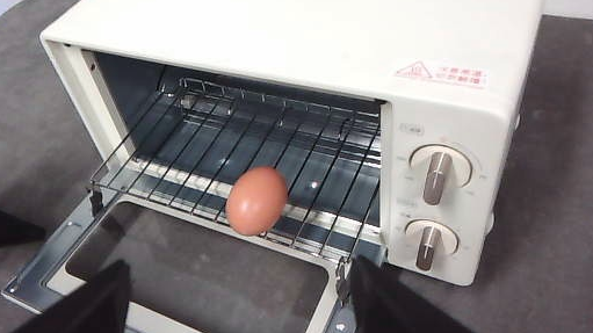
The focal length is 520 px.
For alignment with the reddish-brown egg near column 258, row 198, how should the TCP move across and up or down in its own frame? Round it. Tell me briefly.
Move 0.01m to the right and 0.11m down.
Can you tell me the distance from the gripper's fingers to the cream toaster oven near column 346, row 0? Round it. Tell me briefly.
0.31m from the fingertips.
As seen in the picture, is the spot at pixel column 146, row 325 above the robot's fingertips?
No.
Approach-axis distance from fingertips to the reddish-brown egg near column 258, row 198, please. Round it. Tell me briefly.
0.26m ahead.
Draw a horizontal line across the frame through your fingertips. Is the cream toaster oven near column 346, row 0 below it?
No.
